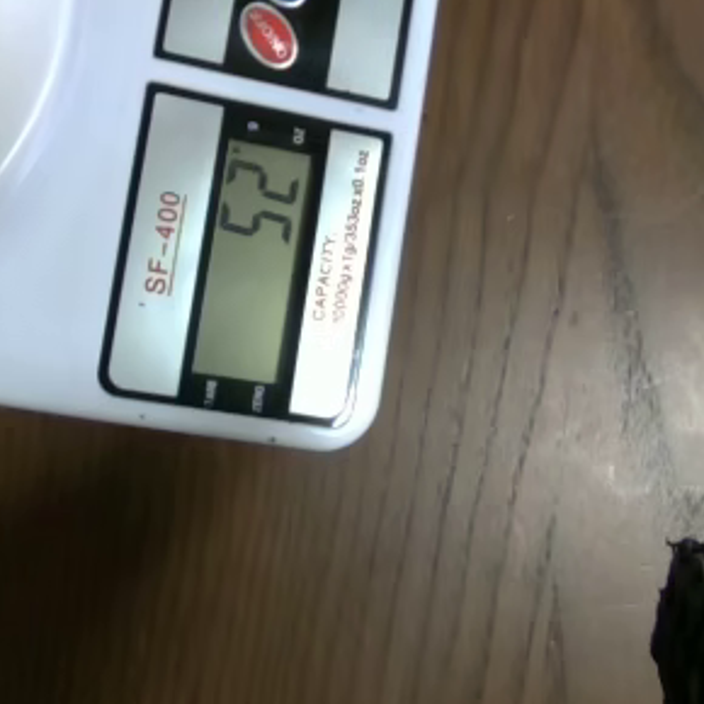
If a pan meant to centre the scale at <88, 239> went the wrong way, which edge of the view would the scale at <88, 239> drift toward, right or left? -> left
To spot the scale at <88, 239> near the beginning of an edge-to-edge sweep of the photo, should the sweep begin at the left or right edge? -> left
